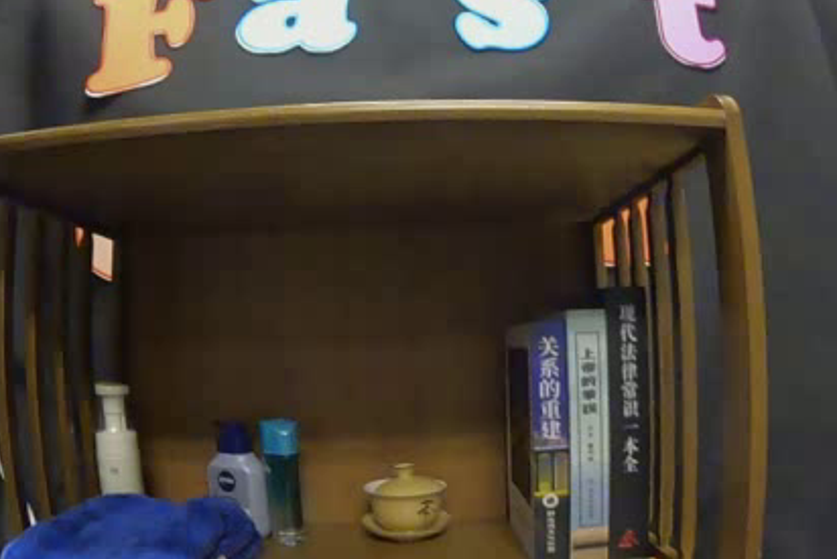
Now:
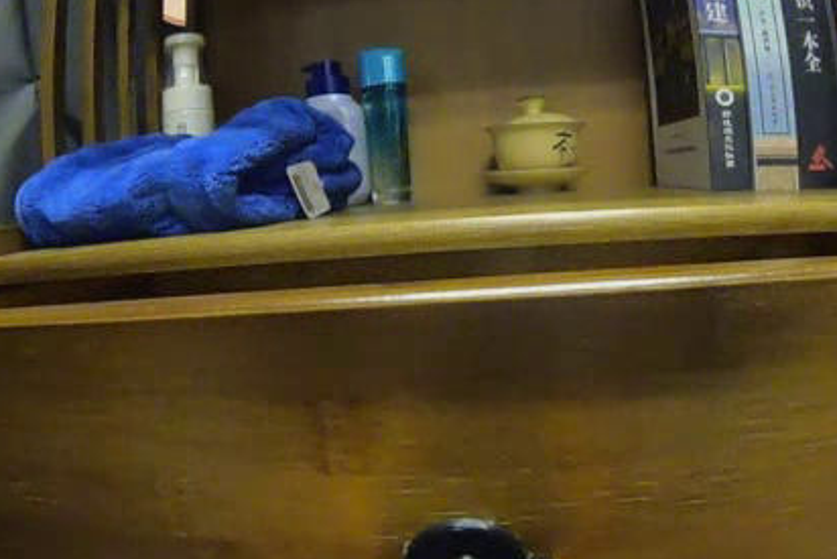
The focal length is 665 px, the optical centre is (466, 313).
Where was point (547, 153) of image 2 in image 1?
[413, 517]
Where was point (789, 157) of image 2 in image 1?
[601, 541]
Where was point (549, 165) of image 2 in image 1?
[414, 527]
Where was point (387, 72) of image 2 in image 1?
[283, 443]
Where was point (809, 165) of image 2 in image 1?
[618, 544]
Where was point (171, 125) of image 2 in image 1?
[105, 468]
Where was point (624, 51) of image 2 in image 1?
[491, 406]
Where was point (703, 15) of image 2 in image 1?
[540, 432]
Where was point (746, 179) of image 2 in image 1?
out of view
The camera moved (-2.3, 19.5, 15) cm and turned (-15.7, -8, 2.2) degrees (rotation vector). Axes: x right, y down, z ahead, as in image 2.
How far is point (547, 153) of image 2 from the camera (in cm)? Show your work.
In image 1: (413, 517)
Lens distortion: too large to triangulate
Depth ~ 51.7 cm
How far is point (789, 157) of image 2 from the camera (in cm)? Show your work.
In image 1: (601, 541)
Lens distortion: too large to triangulate
Depth ~ 41.3 cm
